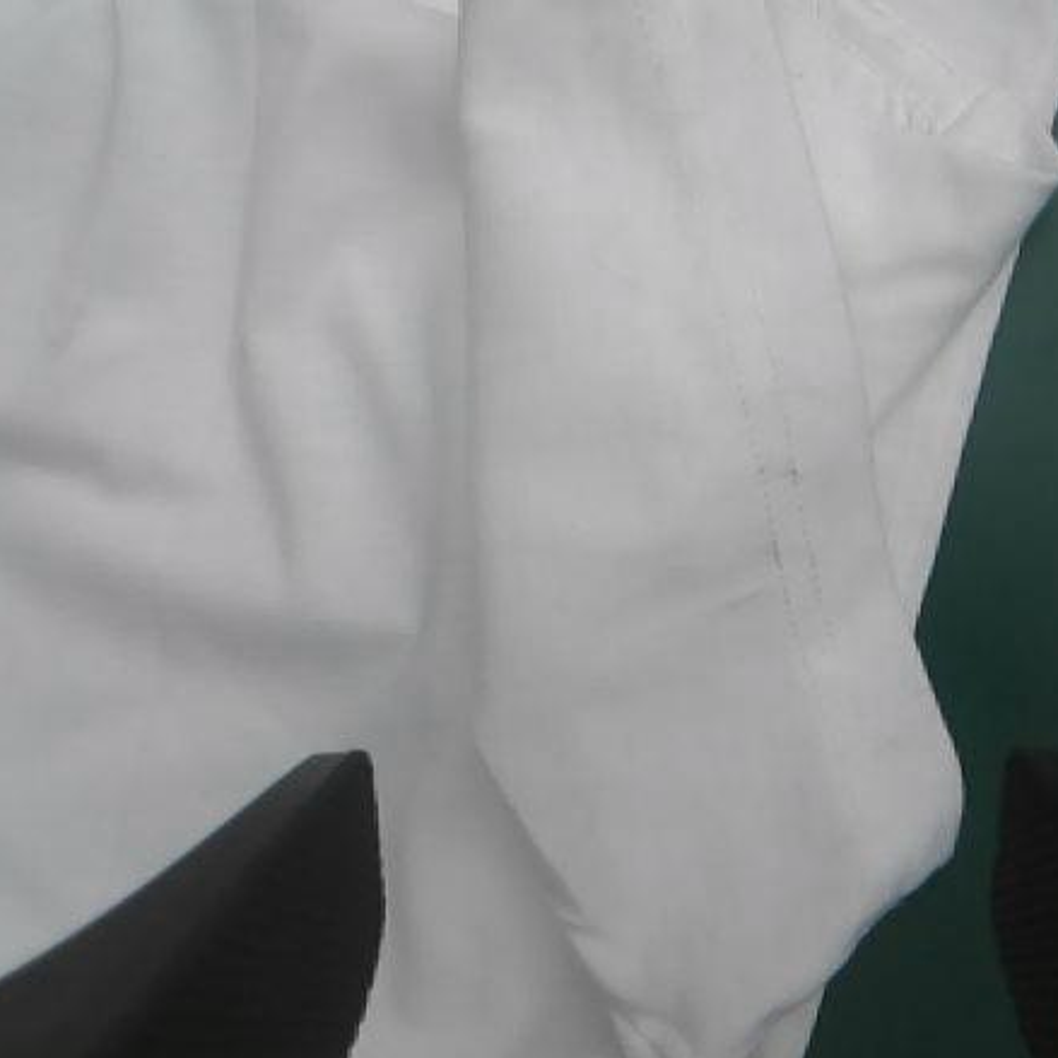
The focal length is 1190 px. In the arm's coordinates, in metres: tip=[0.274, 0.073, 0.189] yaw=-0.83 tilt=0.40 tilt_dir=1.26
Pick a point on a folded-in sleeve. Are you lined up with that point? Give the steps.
Folded-in sleeve: at (704, 483)
Spot straight below the gripper: (789, 681)
Gap right in the picture ≈ -0.017 m
Gap up in the picture ≈ 0.039 m
Picture right, in the arm's axes = (cos(yaw), sin(yaw)) = (cos(-0.83), sin(-0.83)) = (0.675, -0.738)
Picture up, in the arm's axes = (-sin(yaw), cos(yaw)) = (0.738, 0.675)
Move = gap right × picture right + gap up × picture up = -0.017 × (0.675, -0.738) + 0.039 × (0.738, 0.675) = (0.017, 0.039) m
Goal = tip + move = (0.274, 0.073) + (0.017, 0.039) = (0.291, 0.112) m
Length of the move = √(0.017² + 0.039²) = 0.043 m
Lined up (within 0.02 m)? 0.043 ≥ 0.02, so no
